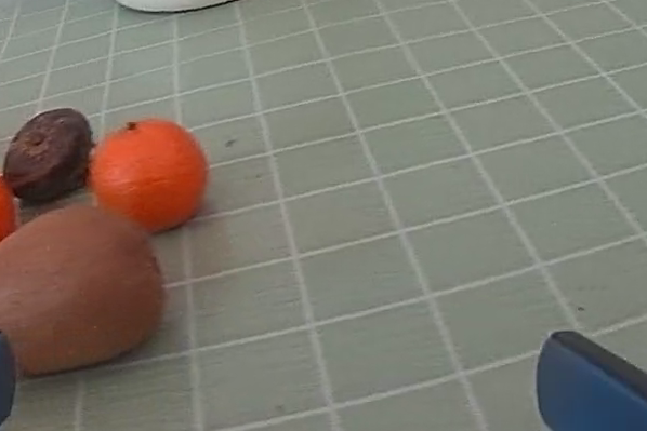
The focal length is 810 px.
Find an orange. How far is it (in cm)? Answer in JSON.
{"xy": [149, 166], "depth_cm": 27.2}
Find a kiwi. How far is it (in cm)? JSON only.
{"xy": [71, 288], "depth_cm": 21.6}
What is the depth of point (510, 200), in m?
0.266
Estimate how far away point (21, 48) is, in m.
0.462
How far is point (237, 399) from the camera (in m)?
0.216
